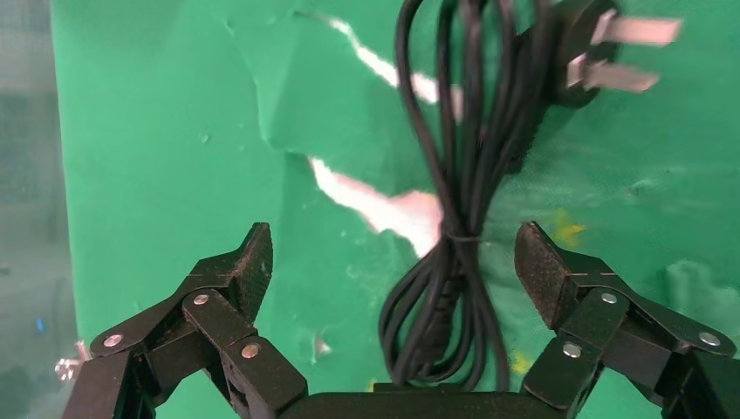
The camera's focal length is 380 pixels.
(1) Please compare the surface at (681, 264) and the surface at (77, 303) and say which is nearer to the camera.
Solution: surface at (681, 264)
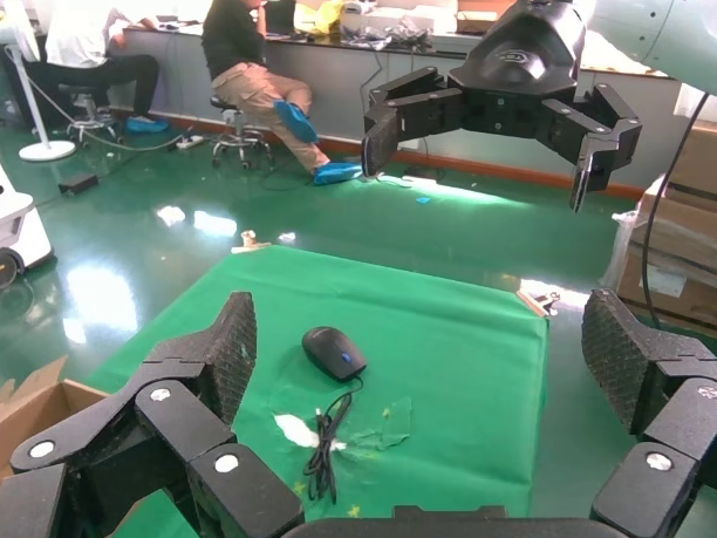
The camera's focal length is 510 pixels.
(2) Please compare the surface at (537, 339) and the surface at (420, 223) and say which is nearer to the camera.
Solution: surface at (537, 339)
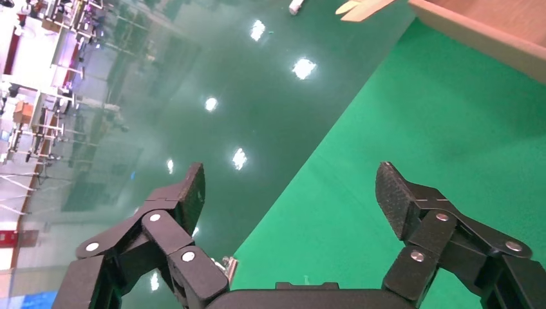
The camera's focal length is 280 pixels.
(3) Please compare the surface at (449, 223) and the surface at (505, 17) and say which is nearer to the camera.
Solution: surface at (449, 223)
